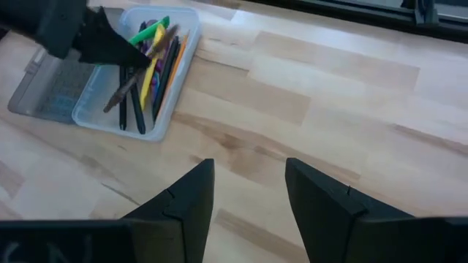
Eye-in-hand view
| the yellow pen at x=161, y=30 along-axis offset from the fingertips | 30.1 cm. |
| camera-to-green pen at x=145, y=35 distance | 36.7 cm. |
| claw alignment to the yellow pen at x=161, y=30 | Left by 12.1 cm, up by 7.2 cm. |
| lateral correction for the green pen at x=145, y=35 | Left. |
